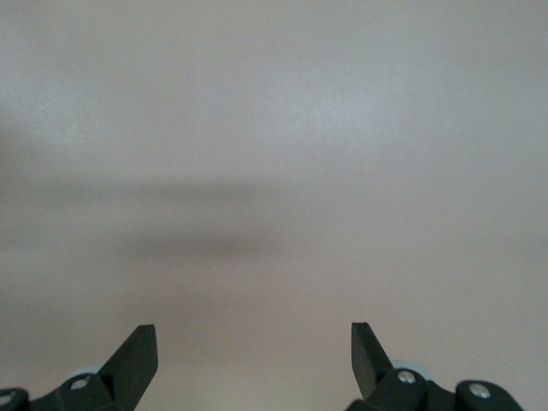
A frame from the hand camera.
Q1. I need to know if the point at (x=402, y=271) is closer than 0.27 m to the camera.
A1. no

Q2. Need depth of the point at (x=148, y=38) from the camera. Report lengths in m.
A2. Its depth is about 0.515 m.

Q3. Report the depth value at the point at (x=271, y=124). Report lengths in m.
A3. I'd estimate 0.541 m.

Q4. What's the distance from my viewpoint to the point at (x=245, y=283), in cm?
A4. About 59.9 cm from the camera.

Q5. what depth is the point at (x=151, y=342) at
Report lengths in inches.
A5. Maybe 5.8 in.

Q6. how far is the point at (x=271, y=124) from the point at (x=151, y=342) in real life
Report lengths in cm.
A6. That's roughly 44.1 cm.

